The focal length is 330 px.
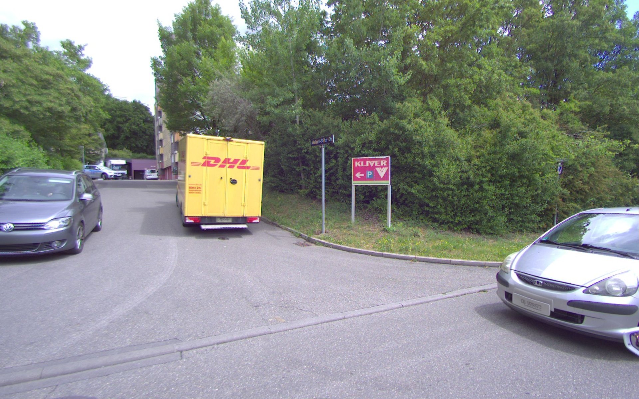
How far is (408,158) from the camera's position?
10195 millimetres

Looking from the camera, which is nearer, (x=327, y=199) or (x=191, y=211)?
(x=191, y=211)

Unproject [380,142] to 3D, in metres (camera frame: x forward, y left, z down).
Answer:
(11.01, -1.98, -1.91)

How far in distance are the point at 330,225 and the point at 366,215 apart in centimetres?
152

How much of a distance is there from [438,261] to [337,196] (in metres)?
5.36

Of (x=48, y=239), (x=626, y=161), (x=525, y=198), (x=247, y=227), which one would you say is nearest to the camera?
(x=48, y=239)

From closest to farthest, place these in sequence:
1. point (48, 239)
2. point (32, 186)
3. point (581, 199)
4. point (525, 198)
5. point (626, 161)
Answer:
point (48, 239)
point (32, 186)
point (525, 198)
point (581, 199)
point (626, 161)

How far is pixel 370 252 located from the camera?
26.5 ft

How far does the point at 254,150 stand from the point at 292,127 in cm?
397

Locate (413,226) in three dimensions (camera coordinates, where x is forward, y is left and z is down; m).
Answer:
(9.62, -2.69, 0.70)

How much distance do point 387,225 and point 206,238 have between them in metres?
5.03

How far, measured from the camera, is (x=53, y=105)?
13351 millimetres

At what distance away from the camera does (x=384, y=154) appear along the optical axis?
35.8 feet

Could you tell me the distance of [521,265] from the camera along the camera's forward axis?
4551mm

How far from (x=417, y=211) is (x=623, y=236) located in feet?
19.2

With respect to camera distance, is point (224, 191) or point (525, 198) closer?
point (224, 191)

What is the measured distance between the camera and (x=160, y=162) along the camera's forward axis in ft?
202

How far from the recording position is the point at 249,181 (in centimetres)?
906

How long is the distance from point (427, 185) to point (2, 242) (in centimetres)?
987

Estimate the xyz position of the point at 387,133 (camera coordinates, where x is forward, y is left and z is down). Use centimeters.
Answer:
(1059, -211, -214)

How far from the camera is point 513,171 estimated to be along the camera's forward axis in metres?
10.00

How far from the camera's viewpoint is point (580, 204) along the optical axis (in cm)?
1364

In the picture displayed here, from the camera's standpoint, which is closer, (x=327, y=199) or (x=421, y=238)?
(x=421, y=238)
